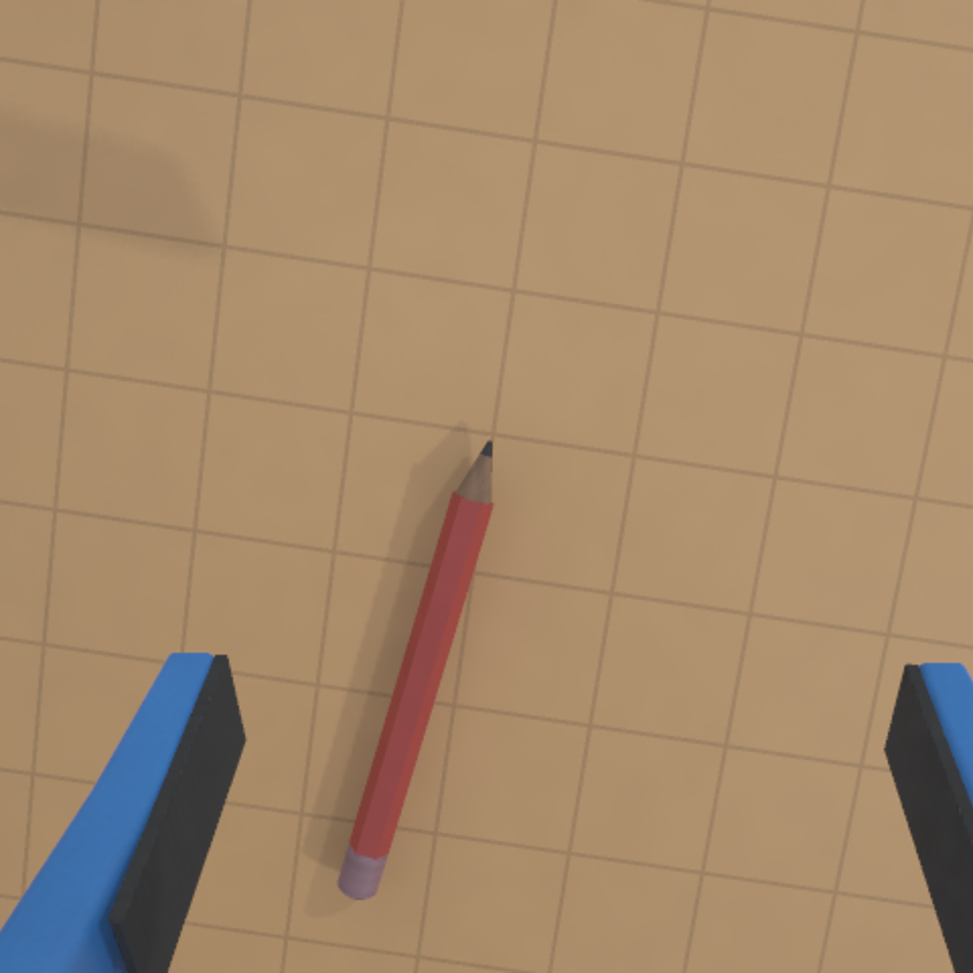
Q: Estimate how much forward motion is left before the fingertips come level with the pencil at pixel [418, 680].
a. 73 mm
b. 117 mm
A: a. 73 mm
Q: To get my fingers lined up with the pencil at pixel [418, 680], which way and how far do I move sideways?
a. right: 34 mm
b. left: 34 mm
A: b. left: 34 mm
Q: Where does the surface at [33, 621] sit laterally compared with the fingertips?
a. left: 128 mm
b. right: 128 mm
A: a. left: 128 mm
